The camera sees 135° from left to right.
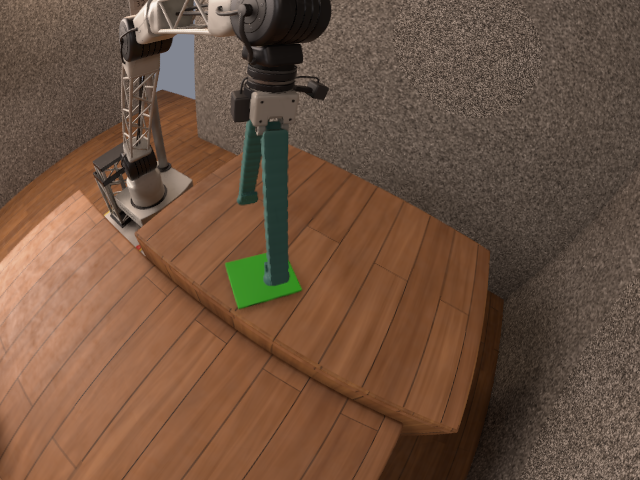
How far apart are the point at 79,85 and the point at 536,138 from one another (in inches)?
151.11

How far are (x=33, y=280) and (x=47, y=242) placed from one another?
163 millimetres

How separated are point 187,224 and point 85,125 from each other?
2.84 meters

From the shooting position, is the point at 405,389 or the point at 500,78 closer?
the point at 405,389

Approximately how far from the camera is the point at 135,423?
1.412 feet

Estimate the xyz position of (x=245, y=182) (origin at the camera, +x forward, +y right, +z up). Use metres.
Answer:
(0.532, -0.153, 0.118)

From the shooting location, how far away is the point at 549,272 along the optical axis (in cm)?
138.1

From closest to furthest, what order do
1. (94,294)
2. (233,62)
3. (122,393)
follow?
1. (122,393)
2. (94,294)
3. (233,62)

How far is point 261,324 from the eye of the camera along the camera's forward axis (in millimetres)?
574

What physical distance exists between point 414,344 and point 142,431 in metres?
0.70

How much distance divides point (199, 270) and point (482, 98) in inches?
58.97

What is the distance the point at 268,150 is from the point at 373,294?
47.7 cm

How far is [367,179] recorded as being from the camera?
1836mm

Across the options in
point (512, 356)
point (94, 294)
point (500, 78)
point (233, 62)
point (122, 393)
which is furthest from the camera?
point (233, 62)

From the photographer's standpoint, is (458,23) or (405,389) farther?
(458,23)

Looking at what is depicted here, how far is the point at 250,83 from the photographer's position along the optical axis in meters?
0.29

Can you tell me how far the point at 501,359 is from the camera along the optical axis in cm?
145.1

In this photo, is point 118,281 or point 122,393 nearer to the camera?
point 122,393

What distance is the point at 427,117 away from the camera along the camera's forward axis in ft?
4.42

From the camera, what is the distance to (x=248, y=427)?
0.50 m

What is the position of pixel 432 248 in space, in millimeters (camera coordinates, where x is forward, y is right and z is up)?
(826, 365, -28)

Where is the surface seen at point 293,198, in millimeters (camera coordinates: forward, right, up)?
(844, -84, 131)

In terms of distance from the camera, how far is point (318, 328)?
0.59m
